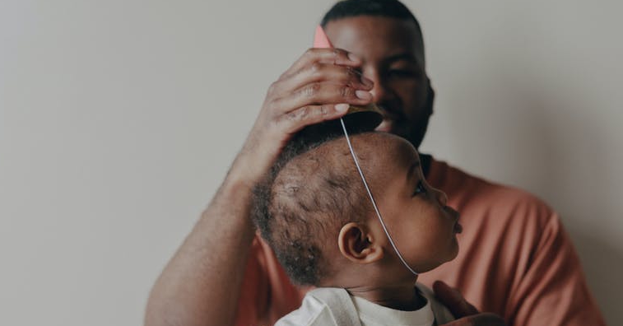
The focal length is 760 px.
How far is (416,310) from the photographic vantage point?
2.89 ft

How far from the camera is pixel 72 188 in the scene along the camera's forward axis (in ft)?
4.46

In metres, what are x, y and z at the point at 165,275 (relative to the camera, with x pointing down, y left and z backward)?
(0.16, 0.21, -1.10)

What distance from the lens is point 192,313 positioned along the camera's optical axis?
1.08m

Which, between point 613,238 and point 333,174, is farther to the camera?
point 613,238

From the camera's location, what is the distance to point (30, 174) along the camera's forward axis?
1.36 m

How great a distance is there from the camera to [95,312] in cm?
137

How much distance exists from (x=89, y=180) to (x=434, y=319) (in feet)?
2.35

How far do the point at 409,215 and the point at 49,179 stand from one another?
77cm

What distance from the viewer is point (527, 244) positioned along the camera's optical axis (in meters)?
1.19

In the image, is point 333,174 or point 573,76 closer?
point 333,174

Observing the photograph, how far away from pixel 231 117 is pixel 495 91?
1.58 feet

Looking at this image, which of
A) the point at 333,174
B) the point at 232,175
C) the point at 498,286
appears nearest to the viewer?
the point at 333,174

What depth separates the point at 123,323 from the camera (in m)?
1.37

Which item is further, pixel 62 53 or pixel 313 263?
pixel 62 53

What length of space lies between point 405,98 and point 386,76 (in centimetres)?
5

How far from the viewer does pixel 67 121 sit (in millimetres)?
1357

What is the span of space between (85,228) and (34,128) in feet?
0.64

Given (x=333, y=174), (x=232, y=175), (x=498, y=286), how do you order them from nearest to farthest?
(x=333, y=174)
(x=232, y=175)
(x=498, y=286)

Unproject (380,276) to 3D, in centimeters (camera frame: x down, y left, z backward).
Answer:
(13, -8, -86)

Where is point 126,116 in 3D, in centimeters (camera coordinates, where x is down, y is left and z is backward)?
(-8, 32, -136)

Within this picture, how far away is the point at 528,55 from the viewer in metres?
1.36

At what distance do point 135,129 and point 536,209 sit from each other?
70cm
